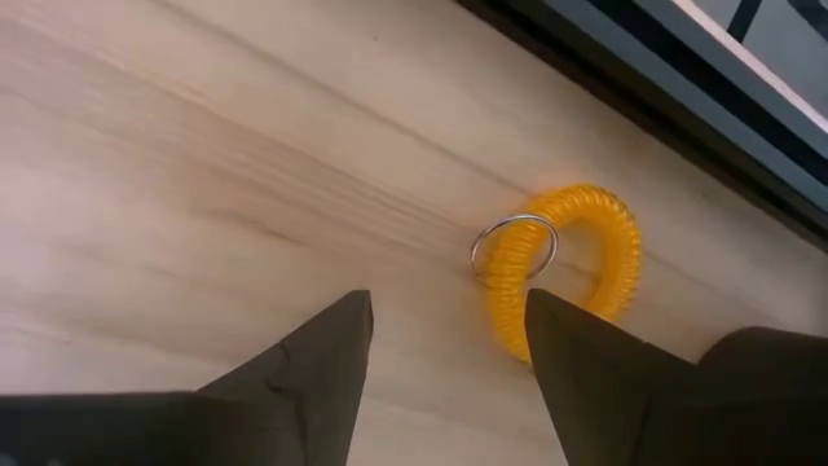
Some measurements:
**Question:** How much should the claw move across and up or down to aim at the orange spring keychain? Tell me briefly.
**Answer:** Go 1.2 inches to the right and 1.1 inches up.

